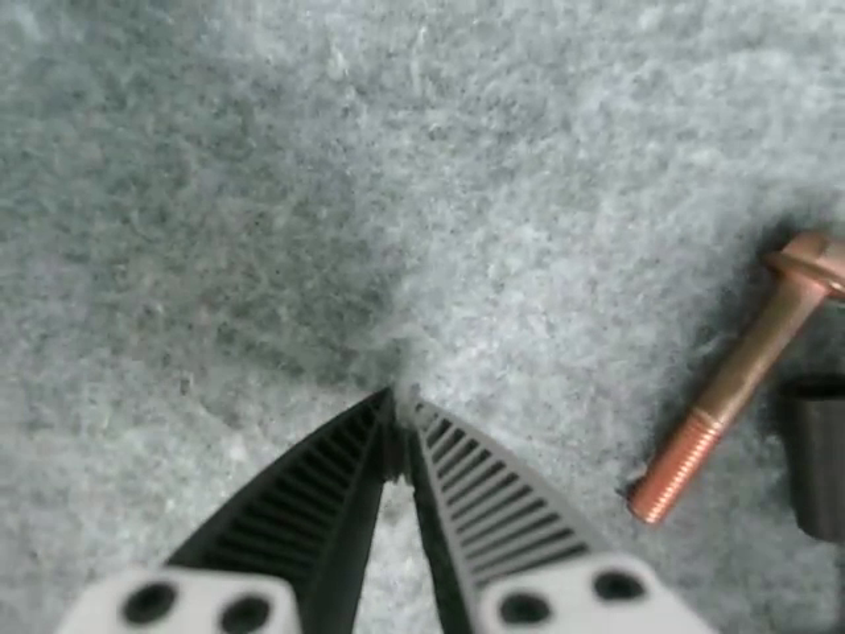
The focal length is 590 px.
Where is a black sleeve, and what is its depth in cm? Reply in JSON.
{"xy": [821, 456], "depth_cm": 13.3}
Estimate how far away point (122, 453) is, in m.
0.142
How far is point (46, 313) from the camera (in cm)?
13.8
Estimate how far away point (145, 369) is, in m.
0.140
